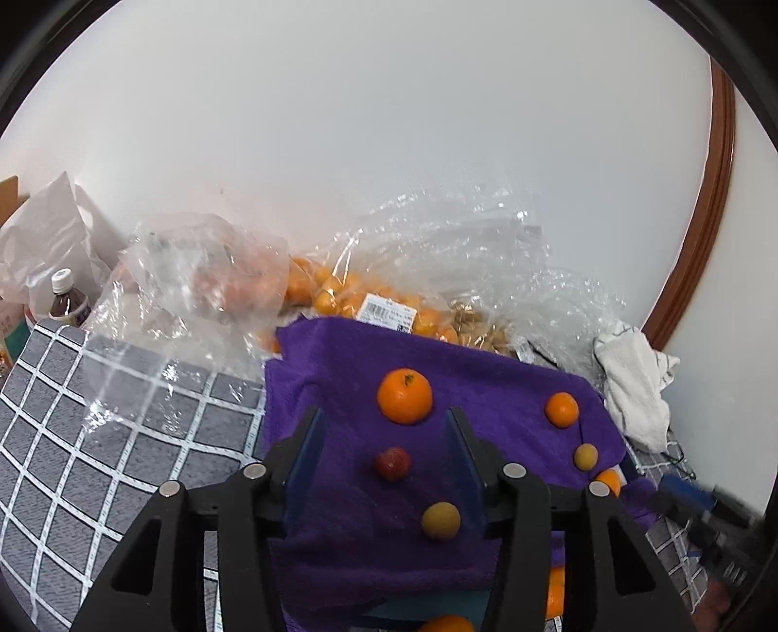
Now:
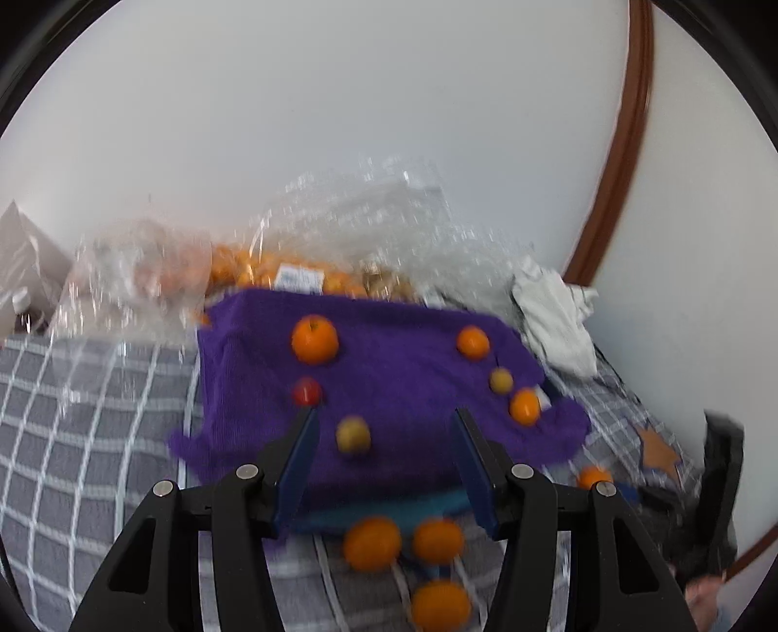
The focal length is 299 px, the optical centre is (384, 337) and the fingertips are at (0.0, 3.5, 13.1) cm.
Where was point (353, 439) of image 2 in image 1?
[442, 523]
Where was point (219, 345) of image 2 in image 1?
[291, 389]
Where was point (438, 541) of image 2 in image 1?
out of view
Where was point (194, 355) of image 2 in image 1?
[258, 390]
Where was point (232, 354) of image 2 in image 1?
[308, 404]
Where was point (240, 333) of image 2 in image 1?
[320, 378]
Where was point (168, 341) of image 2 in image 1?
[227, 366]
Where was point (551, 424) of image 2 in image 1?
[623, 502]
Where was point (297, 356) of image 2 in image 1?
[383, 411]
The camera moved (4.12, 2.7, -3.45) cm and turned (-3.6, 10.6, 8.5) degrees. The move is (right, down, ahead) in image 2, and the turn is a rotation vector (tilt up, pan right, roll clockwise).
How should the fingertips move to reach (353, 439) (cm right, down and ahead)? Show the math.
In image 1: (442, 523)
Lens distortion: too large to triangulate
Depth ≈ 19.3 cm
Right of the camera ≈ -2.1 cm
Down from the camera ≈ 6.9 cm
Offset = (right, down, depth) − fingertips = (-2.1, 6.9, 19.3) − (0.0, 3.5, 13.1) = (-2.1, 3.4, 6.2) cm
Between the fingers? no
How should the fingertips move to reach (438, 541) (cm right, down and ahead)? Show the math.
In image 1: out of view, so can't triangulate
Depth ≈ 14.4 cm
Right of the camera ≈ 3.2 cm
Down from the camera ≈ 12.0 cm
Offset = (right, down, depth) − fingertips = (3.2, 12.0, 14.4) − (0.0, 3.5, 13.1) = (3.2, 8.5, 1.3) cm
Between the fingers? no
